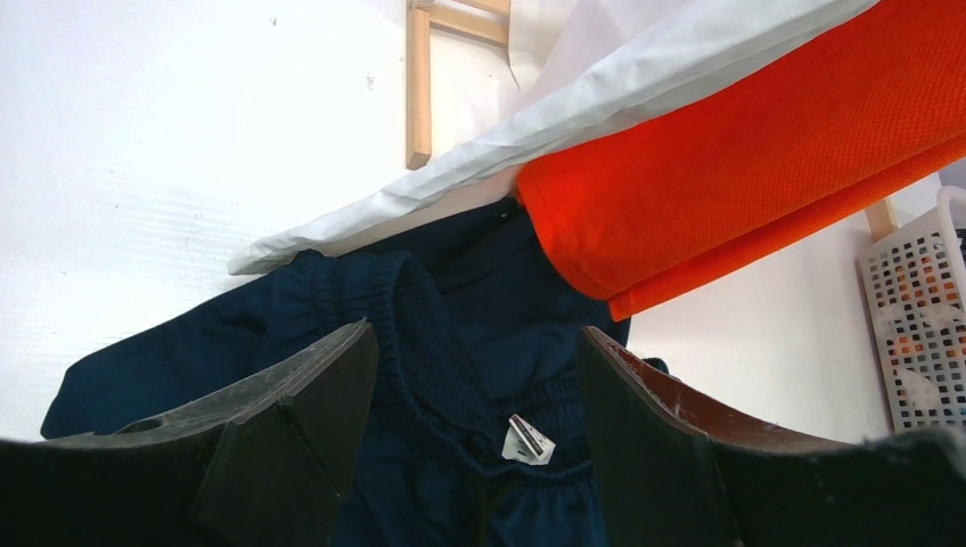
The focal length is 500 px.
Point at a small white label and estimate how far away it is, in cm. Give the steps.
Pixel: (527, 447)
Endpoints: (507, 435), (554, 447)
Size in pixels = √((554 - 507)² + (447 - 435)²) = 49 px
True size ≈ 2.9 cm
Distance from the camera = focal length × true size / size in pixels = 500 × 2.9 / 49 = 29.6 cm
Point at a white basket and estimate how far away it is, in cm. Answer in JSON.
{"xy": [914, 270], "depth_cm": 49.9}
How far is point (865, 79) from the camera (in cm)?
16.4
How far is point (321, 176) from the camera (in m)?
0.323
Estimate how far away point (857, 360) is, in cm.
52.3
